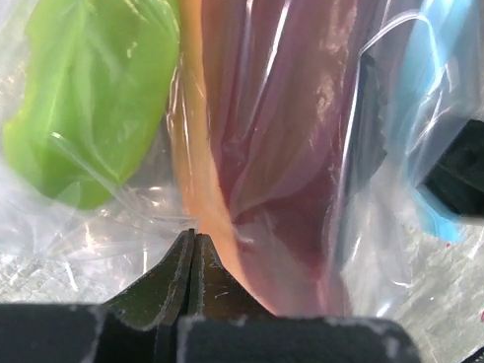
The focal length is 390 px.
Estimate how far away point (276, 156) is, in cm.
19.8
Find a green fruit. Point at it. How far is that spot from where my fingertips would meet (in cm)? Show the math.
Where the fingertips would meet: at (197, 241), depth ~ 14.9 cm
Green fruit: at (96, 75), depth ~ 15.4 cm
Forward = object depth - fingertip depth = 15.4 - 14.9 = 0.5 cm
Right of the fingertips ~ -4.1 cm
Down from the fingertips ~ -6.6 cm
Distance = sqrt(forward**2 + right**2 + down**2) = sqrt(0.5**2 + (-4.1)**2 + (-6.6)**2) = 7.8 cm
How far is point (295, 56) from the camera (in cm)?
18.8
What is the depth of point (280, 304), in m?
0.222
